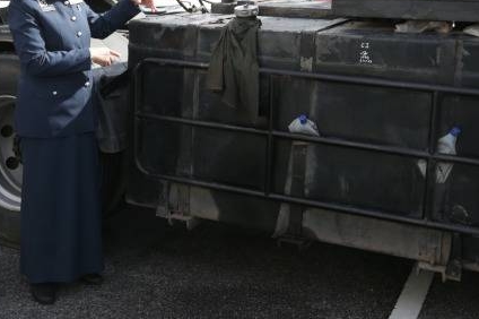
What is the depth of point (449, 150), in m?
3.004
